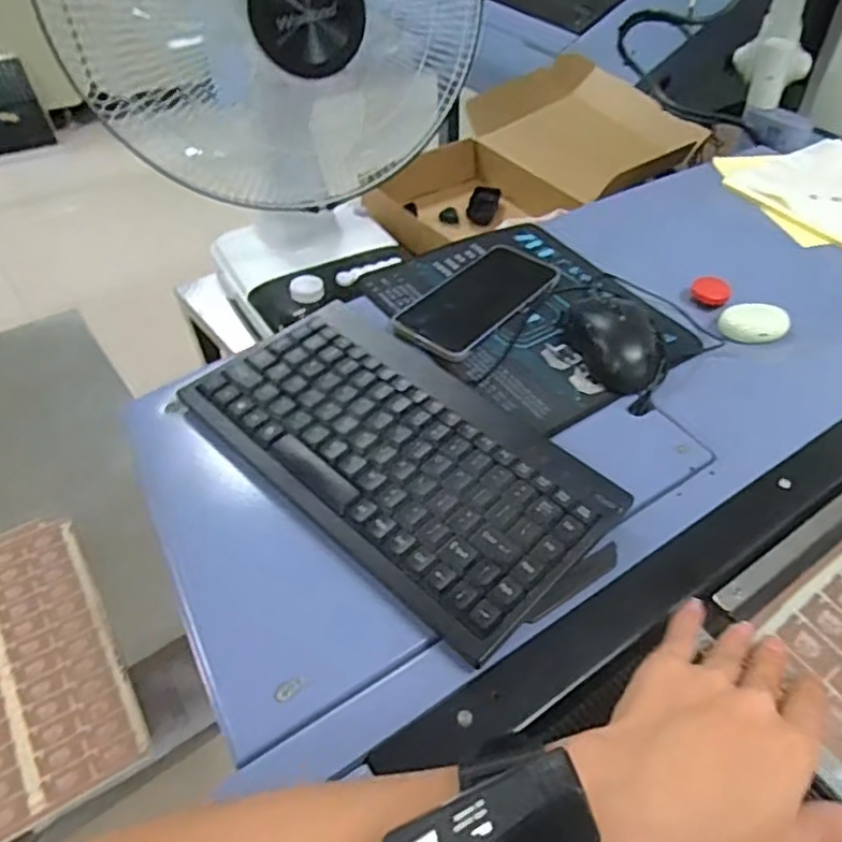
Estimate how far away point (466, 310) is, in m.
0.59
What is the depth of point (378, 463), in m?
0.45
